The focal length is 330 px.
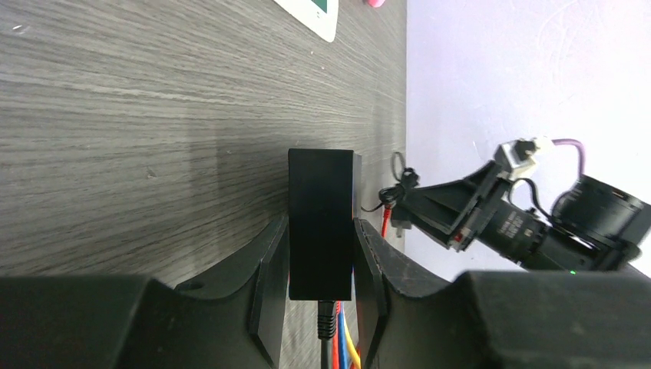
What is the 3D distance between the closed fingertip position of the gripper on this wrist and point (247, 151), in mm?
59

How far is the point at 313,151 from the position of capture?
13.7 centimetres

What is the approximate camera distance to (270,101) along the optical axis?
0.196 m

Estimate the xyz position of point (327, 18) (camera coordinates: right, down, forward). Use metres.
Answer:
(0.002, -0.135, 0.267)

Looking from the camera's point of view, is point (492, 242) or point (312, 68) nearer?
point (312, 68)

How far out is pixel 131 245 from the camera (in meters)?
0.115

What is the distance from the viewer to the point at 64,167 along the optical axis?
0.095m

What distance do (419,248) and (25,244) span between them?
0.690 metres

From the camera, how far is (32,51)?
0.285ft

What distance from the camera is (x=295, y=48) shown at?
22.2cm

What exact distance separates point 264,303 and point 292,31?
0.184 m

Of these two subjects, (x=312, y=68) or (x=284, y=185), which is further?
(x=312, y=68)

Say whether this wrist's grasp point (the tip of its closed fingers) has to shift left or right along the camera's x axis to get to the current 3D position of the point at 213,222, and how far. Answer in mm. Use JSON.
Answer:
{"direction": "left", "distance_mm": 49}

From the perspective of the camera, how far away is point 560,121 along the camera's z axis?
0.584m

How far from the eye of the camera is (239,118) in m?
0.168

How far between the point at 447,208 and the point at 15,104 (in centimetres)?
37.3

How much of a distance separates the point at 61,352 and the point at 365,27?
0.395 m

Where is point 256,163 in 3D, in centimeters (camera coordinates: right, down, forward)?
(-3.8, -1.2, 18.4)

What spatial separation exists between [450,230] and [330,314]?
0.846ft

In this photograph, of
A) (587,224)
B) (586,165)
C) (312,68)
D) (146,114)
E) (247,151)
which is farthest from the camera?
(586,165)

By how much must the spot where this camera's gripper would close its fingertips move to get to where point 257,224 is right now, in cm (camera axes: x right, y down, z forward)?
(-3.5, 0.4, 3.8)

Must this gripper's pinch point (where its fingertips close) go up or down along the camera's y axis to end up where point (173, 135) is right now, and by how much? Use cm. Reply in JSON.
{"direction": "up", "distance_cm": 3.8}

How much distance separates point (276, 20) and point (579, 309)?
0.208m

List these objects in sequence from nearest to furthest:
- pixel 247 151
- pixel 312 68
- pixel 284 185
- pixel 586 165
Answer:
pixel 247 151, pixel 284 185, pixel 312 68, pixel 586 165

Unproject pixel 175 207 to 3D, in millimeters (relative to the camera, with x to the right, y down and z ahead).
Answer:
(-60, 9, 132)

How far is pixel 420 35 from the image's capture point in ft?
2.108

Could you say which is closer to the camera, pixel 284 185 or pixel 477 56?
pixel 284 185
